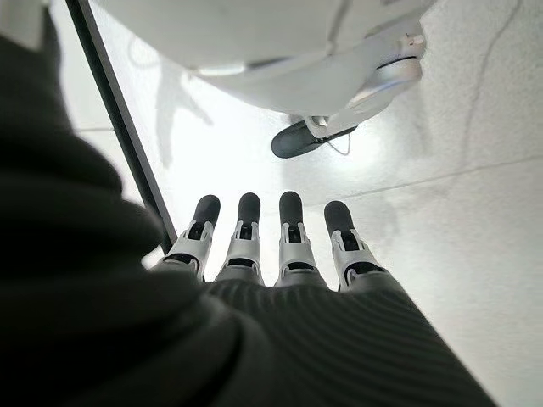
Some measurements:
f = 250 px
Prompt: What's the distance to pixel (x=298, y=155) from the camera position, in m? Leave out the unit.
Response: 0.541

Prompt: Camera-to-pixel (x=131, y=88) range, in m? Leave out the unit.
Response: 0.622

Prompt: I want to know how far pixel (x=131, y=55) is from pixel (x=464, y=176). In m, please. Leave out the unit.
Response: 0.753

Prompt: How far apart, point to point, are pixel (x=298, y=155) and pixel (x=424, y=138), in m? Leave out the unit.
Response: 0.233

